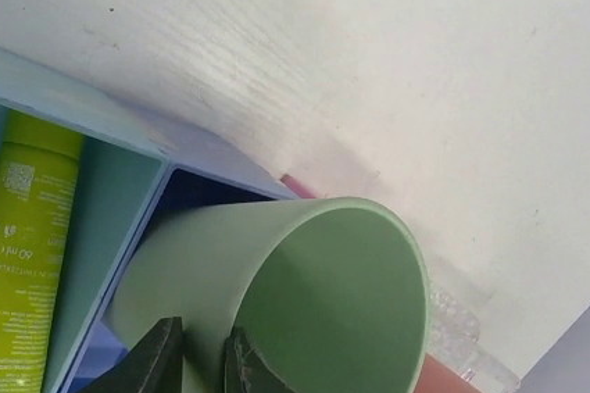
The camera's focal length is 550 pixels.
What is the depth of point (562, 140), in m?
0.423
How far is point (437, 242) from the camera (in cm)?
42.1
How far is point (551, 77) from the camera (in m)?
0.371
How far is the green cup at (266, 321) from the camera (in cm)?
19.7
